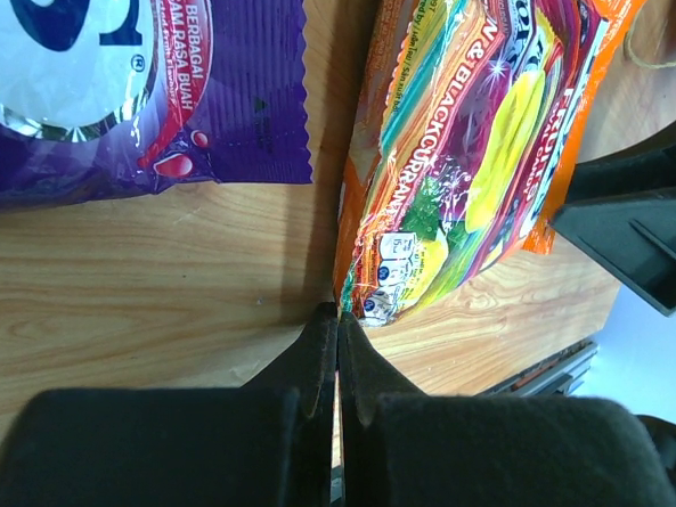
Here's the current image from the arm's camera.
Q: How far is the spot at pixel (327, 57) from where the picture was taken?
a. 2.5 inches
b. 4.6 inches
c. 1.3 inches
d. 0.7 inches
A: b.
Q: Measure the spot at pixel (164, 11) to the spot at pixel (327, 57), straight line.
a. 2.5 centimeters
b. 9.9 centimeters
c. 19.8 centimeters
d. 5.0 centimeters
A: d.
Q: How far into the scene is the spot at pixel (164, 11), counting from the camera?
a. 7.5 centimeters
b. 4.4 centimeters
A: a.
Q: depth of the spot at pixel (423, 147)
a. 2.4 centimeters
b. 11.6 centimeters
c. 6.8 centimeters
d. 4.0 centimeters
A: b.
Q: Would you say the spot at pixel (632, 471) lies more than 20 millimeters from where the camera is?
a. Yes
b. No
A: a.
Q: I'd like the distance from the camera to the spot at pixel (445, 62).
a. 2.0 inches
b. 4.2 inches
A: b.
